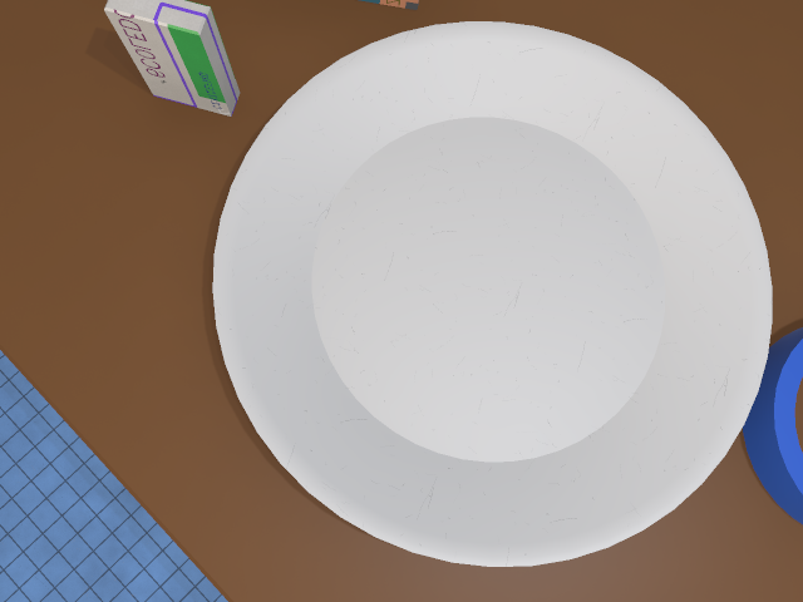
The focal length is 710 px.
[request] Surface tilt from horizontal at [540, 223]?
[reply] 0°
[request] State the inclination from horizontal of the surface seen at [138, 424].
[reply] 0°
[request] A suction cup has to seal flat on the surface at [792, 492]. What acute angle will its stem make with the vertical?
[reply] 89°
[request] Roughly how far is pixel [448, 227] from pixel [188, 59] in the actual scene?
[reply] 124mm
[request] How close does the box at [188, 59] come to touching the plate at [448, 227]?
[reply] 23mm
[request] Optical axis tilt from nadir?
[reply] 13°
